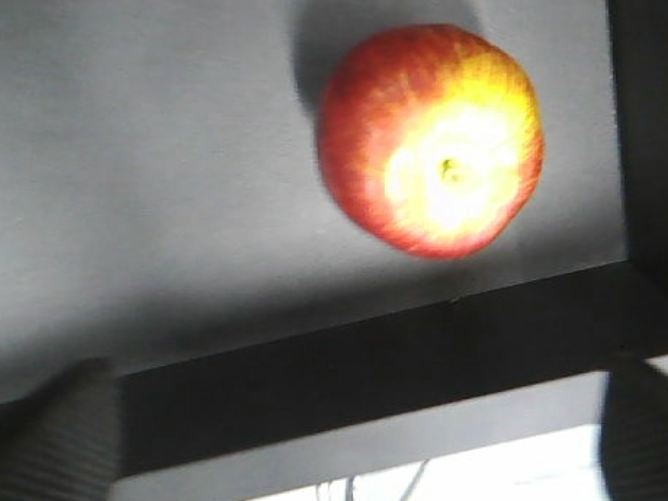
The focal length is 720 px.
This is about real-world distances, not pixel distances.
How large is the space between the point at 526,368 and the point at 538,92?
0.11 metres

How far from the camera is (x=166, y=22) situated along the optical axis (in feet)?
0.88

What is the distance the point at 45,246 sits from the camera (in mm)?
307

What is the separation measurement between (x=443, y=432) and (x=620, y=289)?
3.83 inches

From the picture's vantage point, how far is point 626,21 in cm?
25.7

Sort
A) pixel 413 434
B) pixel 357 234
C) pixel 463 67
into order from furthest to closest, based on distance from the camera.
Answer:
pixel 357 234
pixel 413 434
pixel 463 67

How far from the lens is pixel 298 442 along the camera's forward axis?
26.0 centimetres

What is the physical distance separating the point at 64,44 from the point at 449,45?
14.9 centimetres

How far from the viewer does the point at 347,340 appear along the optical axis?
308 mm

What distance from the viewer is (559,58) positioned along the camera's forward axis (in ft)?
0.90

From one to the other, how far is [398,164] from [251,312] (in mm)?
134

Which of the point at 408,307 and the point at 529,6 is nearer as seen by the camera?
the point at 529,6

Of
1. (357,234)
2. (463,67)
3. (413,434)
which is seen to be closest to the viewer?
(463,67)

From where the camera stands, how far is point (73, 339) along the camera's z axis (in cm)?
32.5

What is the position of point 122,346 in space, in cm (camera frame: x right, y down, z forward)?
(-9.3, 4.2, 32.7)

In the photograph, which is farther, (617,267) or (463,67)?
(617,267)

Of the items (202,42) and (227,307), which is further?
(227,307)

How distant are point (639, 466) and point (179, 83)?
0.22 metres

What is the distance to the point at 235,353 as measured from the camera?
31.8cm

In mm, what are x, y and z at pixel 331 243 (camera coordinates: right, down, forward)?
(-1, -3, 305)

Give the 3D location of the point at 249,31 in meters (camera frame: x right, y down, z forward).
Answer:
(-0.031, -0.081, 0.269)

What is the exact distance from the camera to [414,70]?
0.20 m

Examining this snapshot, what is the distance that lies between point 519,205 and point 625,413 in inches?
4.55
